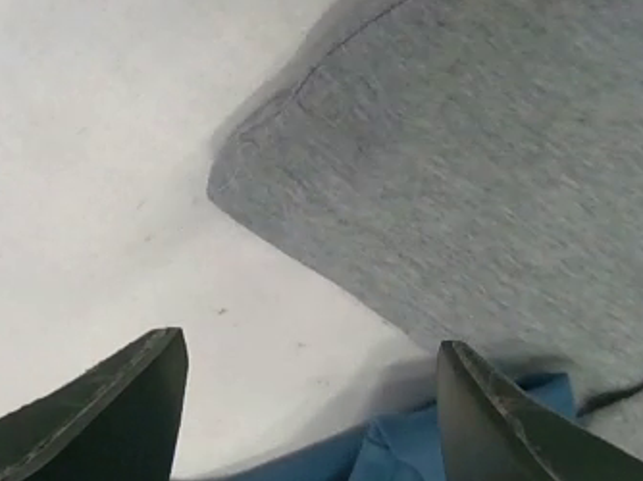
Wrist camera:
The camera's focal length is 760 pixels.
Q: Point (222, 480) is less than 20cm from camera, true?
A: no
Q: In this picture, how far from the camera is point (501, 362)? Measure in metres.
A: 0.253m
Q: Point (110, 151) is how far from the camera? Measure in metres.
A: 0.213m
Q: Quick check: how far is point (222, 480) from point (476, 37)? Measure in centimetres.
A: 21.1cm
